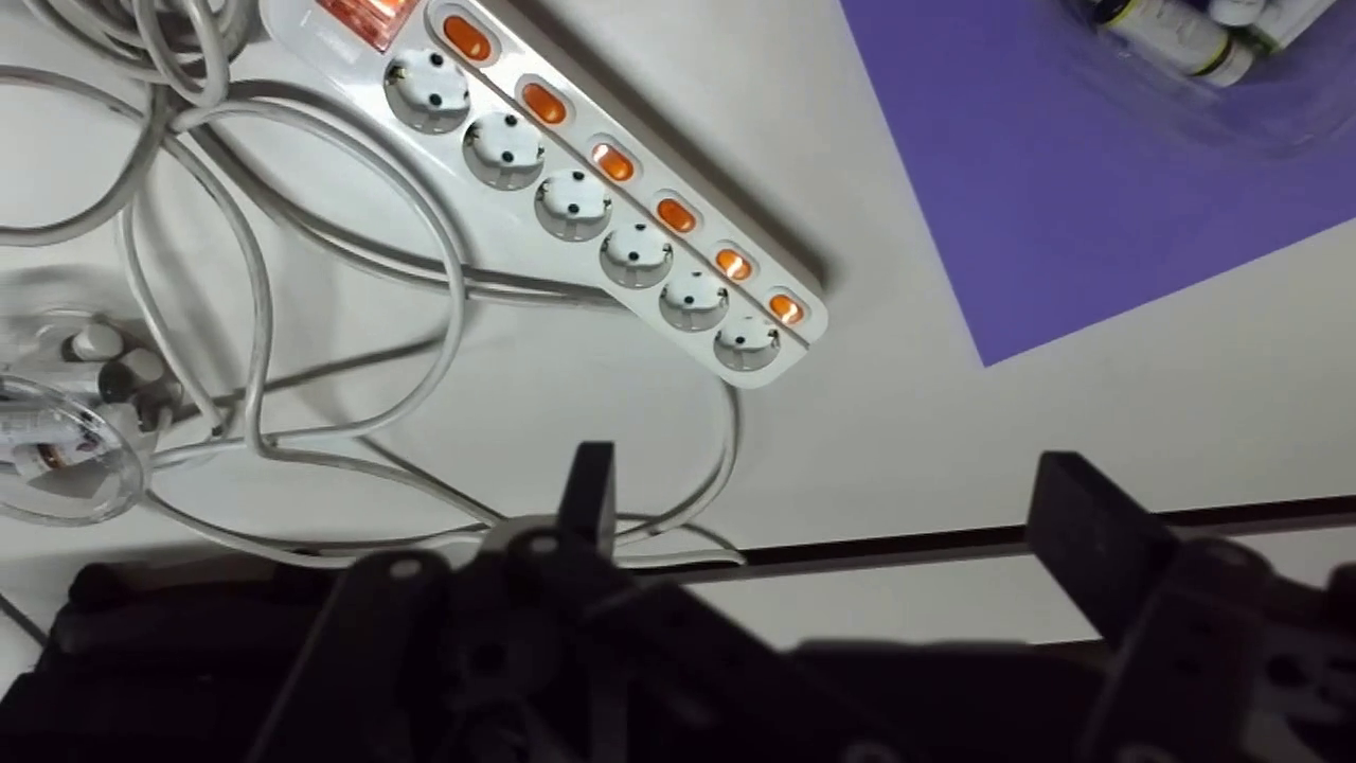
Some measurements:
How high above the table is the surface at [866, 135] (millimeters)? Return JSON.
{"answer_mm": 0}

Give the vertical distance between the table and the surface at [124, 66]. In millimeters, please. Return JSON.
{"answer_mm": 22}

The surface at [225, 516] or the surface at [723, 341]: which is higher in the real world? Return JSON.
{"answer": "surface at [723, 341]"}

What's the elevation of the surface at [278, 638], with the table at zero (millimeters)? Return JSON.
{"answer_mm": 64}

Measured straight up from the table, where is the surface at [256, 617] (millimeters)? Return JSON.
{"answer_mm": 48}

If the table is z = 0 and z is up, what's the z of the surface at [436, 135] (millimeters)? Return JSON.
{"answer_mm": 38}

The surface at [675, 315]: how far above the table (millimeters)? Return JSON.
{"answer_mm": 30}

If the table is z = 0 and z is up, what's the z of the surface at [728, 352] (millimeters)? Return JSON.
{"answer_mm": 26}

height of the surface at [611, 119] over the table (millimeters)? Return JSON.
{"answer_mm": 33}

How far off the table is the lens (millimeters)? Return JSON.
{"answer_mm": 403}

